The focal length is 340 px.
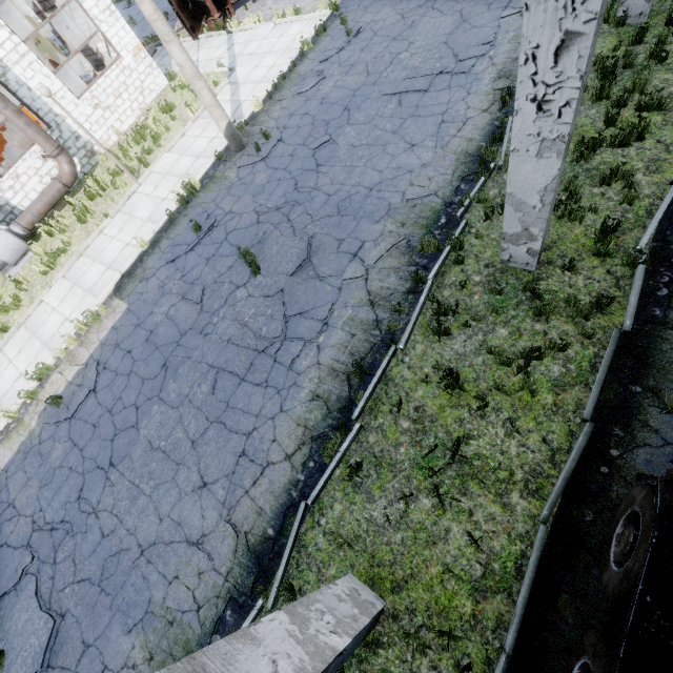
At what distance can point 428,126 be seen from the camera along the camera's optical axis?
28.0 feet

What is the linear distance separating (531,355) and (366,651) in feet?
15.4

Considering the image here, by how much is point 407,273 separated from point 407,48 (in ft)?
27.8

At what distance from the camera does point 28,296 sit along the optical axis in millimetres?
11984

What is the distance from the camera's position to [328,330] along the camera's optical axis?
22.6 ft

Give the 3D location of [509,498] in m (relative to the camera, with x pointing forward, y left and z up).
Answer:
(4.63, -2.38, -2.23)

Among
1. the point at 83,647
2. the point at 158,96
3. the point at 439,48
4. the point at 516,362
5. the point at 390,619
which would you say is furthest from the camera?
the point at 158,96

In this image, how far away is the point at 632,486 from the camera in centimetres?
425

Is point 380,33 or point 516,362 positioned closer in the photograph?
point 516,362

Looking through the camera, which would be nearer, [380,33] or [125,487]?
[125,487]

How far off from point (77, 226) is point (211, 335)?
31.9ft

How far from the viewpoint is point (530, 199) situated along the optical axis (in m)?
4.72

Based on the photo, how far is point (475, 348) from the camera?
18.6 ft

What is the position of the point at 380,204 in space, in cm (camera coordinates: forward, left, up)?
(793, -103, 311)

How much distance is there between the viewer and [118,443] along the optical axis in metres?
7.53

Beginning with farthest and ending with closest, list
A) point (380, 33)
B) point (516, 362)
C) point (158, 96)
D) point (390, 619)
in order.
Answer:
point (158, 96) → point (380, 33) → point (516, 362) → point (390, 619)

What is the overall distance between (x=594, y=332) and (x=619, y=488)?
211 cm

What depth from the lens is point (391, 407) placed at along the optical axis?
574cm

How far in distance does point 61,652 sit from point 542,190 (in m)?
10.7

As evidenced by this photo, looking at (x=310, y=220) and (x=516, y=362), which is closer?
(x=516, y=362)

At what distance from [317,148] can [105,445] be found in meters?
9.45

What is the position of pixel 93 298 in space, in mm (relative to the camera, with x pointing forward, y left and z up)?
(10469, 7573, 1194)

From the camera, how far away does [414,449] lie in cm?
532
